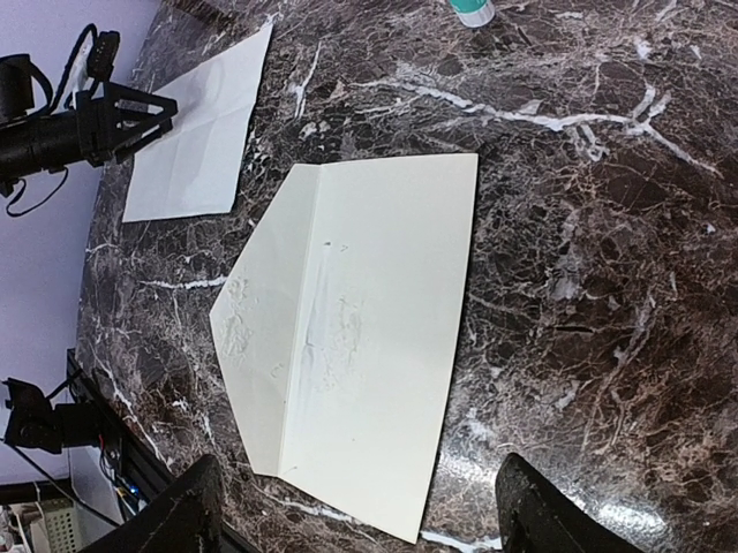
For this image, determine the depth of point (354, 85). 25.1 centimeters
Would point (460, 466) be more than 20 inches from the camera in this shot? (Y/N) N
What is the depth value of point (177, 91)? 41.7 centimeters
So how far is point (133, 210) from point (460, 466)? 46.2 centimeters
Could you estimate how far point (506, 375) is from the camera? 17.7 centimeters
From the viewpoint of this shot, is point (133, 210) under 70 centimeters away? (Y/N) Y
